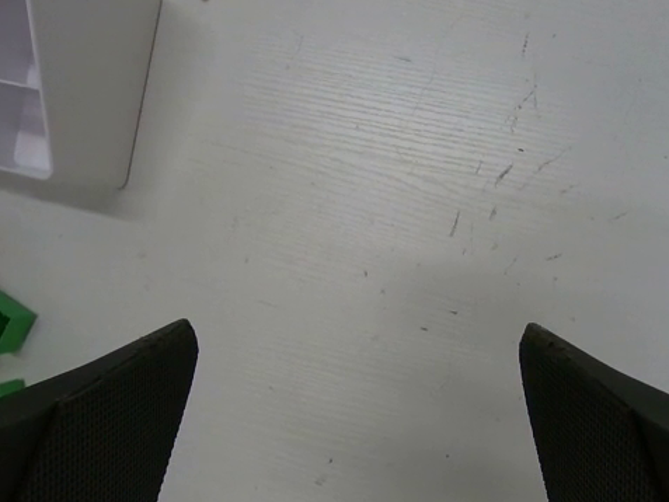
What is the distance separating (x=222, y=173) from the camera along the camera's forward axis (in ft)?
1.255

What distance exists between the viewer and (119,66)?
1.195 feet

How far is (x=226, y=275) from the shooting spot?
1.252ft

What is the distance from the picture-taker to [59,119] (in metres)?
0.325

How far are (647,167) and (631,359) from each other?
11.7cm

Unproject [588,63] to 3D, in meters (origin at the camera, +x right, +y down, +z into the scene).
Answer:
(0.155, -0.114, 0.327)

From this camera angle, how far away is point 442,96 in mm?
348

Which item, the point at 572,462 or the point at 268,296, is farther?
the point at 268,296

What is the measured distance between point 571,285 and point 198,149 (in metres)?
0.262

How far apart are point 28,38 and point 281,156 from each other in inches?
6.05

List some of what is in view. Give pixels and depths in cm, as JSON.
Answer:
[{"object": "containers", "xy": [86, 56], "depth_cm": 33.3}]

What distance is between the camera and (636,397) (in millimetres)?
89

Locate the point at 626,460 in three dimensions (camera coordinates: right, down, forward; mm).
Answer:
(46, 33, 81)

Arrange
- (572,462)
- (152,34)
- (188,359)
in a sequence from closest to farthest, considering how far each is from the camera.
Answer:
1. (572,462)
2. (188,359)
3. (152,34)

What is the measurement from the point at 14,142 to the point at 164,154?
0.377ft

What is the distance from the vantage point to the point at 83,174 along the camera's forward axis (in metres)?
0.354

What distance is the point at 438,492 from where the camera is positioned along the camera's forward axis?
0.346 m

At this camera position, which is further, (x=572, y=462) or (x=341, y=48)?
(x=341, y=48)
